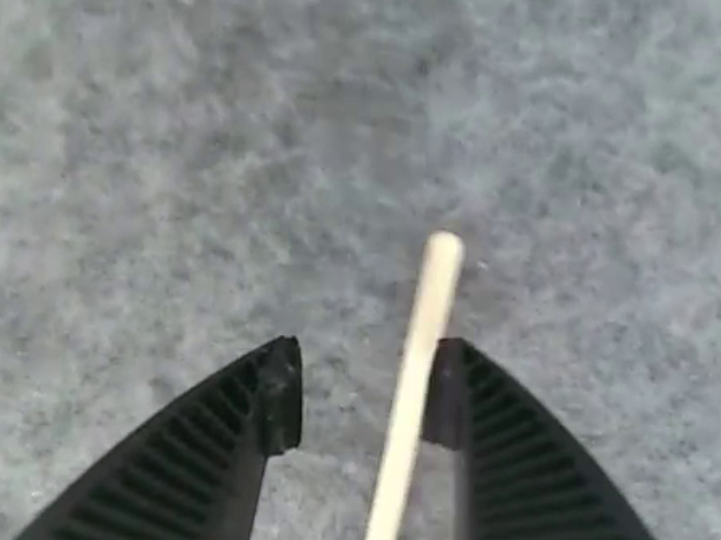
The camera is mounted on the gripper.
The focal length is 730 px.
<question>From the camera, how far is the single chopstick seen at (418, 326), in mm? Tell me briefly.</question>
<answer>Depth: 136 millimeters.</answer>
<question>Estimate depth: pixel (189, 373). (in mm) Answer in a sentence.</question>
<answer>I'd say 144 millimeters.</answer>
<question>Pixel (341, 423) or pixel (468, 363): which one is nearer the camera? Answer in a sentence.</question>
<answer>That's pixel (468, 363).</answer>
